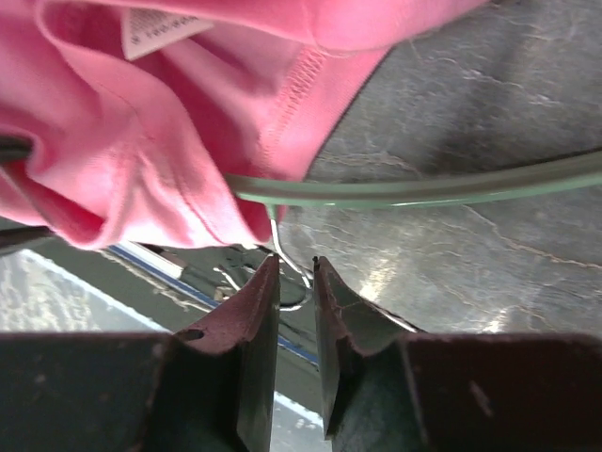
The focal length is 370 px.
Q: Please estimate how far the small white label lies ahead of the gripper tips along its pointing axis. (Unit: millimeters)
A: 40 mm
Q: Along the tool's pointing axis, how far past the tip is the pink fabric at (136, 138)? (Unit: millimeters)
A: 24 mm
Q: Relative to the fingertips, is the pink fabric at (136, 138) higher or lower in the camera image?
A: higher
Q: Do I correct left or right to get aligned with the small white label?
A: left
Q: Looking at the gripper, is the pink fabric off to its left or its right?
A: left
